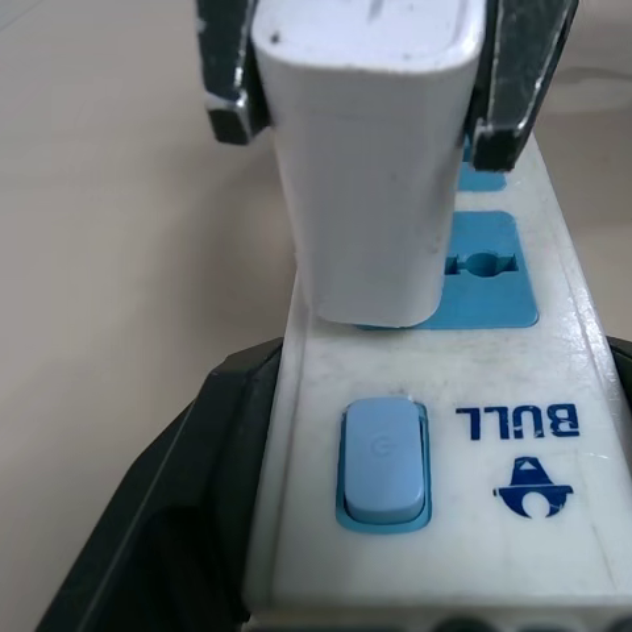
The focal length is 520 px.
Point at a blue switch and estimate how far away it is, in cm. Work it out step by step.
Pixel: (383, 444)
Edges: (384, 398), (384, 524)
Size in pixels = 524 - 398 = 126 px
Real size ≈ 1.8 cm
Distance = focal length * real size / size in pixels = 520 * 1.8 / 126 = 7.4 cm
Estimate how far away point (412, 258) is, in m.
0.07
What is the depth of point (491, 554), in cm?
6.8
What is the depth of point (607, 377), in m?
0.08
